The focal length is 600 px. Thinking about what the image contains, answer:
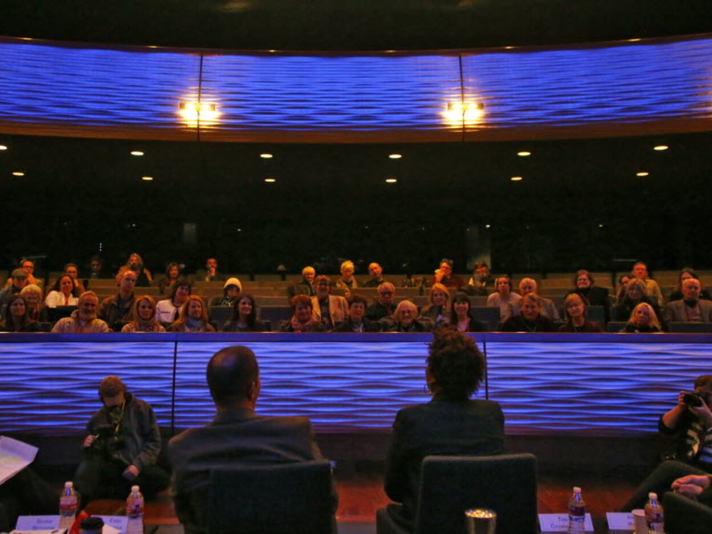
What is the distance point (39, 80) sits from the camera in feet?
19.7

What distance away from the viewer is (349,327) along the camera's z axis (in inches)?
197

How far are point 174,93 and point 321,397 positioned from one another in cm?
390

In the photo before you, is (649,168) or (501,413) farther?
(649,168)

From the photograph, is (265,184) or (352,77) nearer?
(352,77)

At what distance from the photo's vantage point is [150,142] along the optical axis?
6502mm

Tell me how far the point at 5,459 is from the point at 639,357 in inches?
147

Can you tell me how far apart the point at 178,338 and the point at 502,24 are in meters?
4.84

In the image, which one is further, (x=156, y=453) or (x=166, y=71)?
(x=166, y=71)

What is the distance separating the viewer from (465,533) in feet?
5.36

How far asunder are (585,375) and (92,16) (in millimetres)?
5761

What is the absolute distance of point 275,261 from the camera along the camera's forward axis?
11.3 m

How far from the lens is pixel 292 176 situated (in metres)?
8.48

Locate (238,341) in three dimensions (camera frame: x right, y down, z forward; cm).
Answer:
(-78, 50, 395)

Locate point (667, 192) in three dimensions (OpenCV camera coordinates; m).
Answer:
(5.14, -1.24, 10.14)

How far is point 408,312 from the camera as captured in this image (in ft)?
15.6

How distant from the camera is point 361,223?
36.9ft

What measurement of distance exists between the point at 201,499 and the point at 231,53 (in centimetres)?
571

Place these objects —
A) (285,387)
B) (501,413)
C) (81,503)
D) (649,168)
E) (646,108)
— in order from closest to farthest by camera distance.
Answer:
(501,413)
(81,503)
(285,387)
(646,108)
(649,168)

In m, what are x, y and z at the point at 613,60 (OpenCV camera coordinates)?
(2.68, -2.16, 6.37)

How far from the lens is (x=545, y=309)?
5933 mm

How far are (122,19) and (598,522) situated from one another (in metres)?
6.16

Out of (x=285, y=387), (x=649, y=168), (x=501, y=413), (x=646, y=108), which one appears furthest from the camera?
(x=649, y=168)
